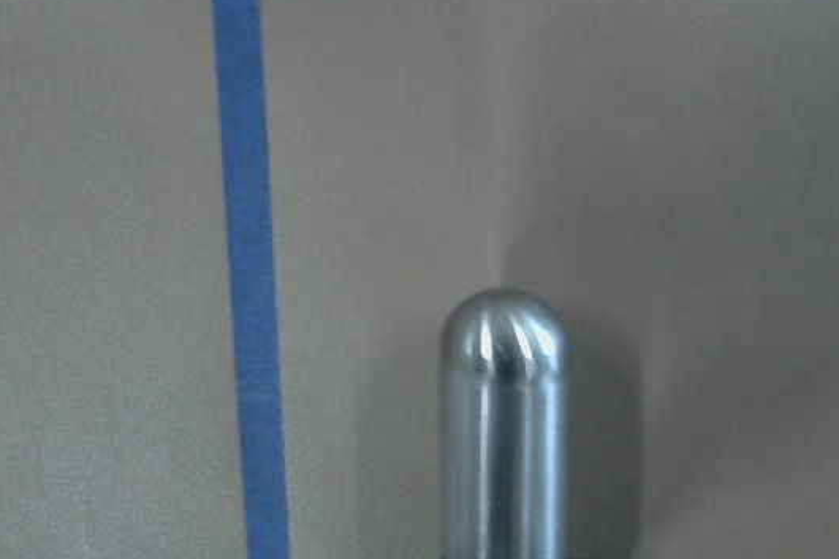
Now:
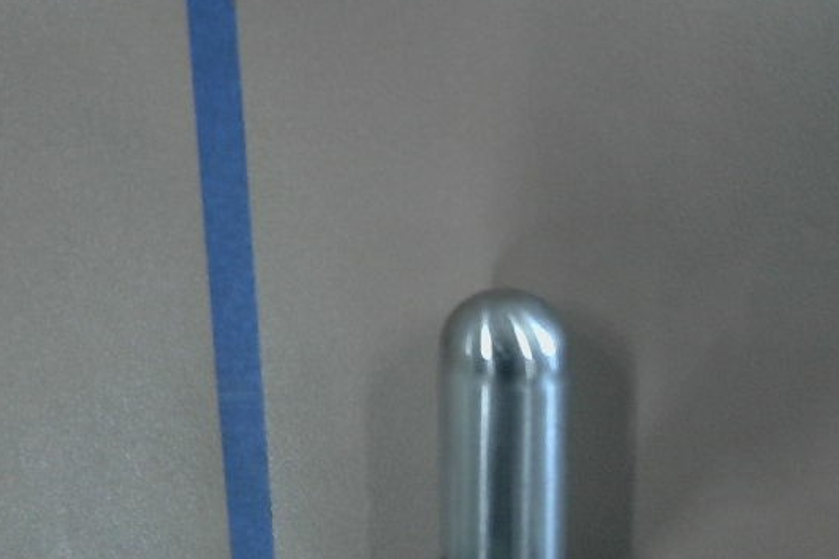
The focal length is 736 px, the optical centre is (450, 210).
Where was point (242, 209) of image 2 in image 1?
[264, 215]
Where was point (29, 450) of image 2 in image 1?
[50, 448]
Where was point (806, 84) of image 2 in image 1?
[815, 99]
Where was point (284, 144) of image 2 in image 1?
[306, 152]
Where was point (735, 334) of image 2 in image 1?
[743, 342]
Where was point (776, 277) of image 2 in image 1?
[784, 287]
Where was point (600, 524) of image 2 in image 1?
[609, 526]
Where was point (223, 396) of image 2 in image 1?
[243, 397]
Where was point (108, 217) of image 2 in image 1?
[132, 221]
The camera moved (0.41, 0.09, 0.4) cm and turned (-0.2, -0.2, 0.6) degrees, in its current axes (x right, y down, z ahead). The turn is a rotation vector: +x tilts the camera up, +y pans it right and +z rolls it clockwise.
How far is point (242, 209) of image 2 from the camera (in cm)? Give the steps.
Same point in image 1: (264, 215)
Lens distortion: small
Corrected for the turn = (264, 215) rotated by (0.2, 0.2, -0.6) degrees = (267, 214)
Shift in x = 267 - 242 = 25 px
Pixels from centre = 267 - 450 = -183 px
Depth = (focal length * move right - pixels from centre * move ahead) / shift = (736 * 0.41 - (-183) * 0.4) / 25 = (301.76 - (-73.2)) / 25 = 374.96 / 25 = 15.0 cm
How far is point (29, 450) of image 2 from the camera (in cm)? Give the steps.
Same point in image 1: (50, 448)
Lens distortion: small
Corrected for the turn = (50, 448) rotated by (0.2, 0.2, -0.6) degrees = (56, 449)
Shift in x = 56 - 29 = 27 px
Pixels from centre = 56 - 450 = -394 px
Depth = (focal length * move right - pixels from centre * move ahead) / shift = (736 * 0.41 - (-394) * 0.4) / 27 = (301.76 - (-157.6)) / 27 = 459.36 / 27 = 17.0 cm
